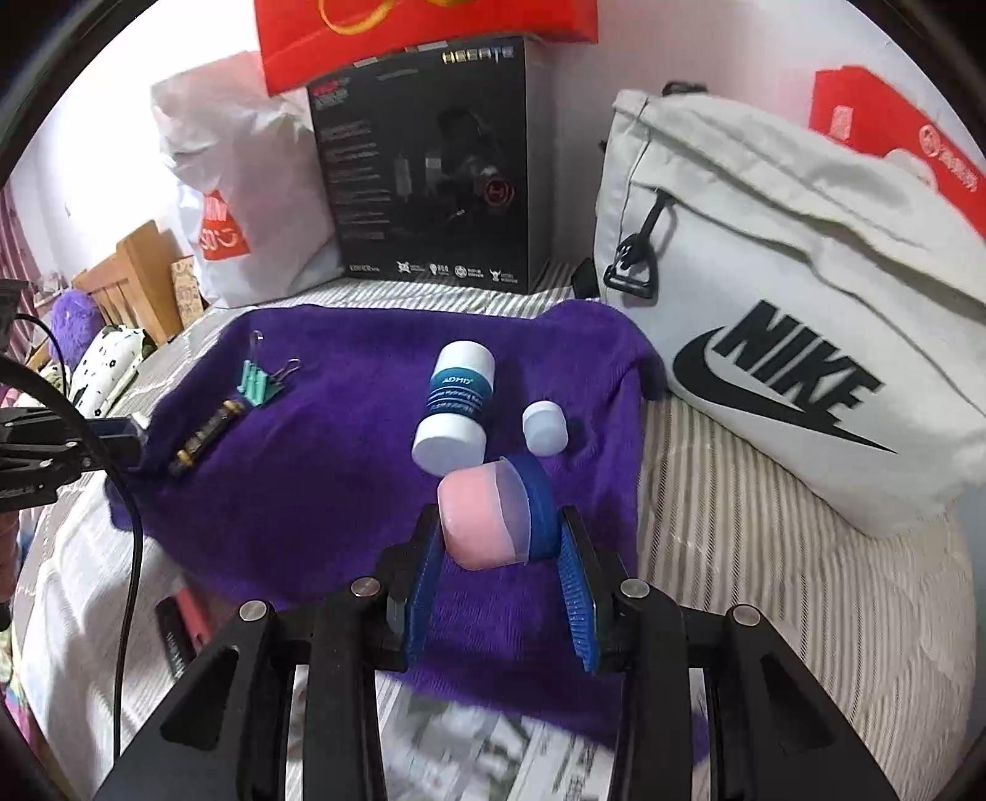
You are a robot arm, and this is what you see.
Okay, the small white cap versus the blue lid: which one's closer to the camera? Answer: the blue lid
